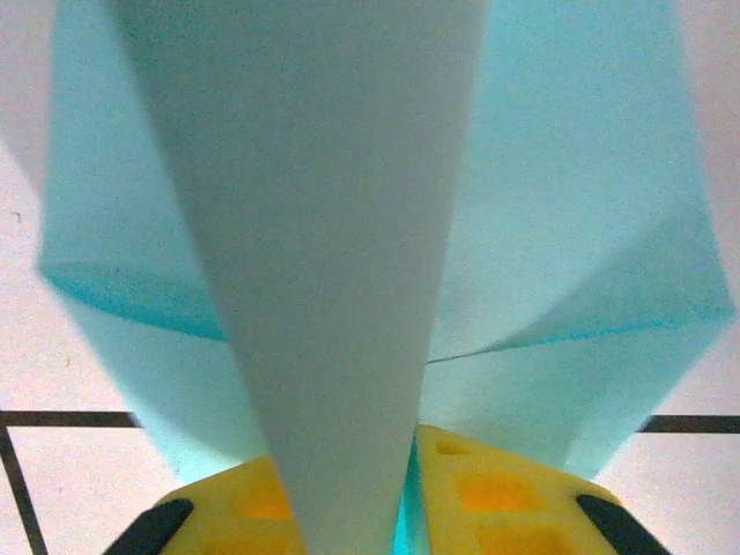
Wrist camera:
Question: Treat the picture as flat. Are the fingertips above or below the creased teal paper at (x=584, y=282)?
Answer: below

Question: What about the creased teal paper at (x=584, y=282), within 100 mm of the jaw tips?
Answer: yes

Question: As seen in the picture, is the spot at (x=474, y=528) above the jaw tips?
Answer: no

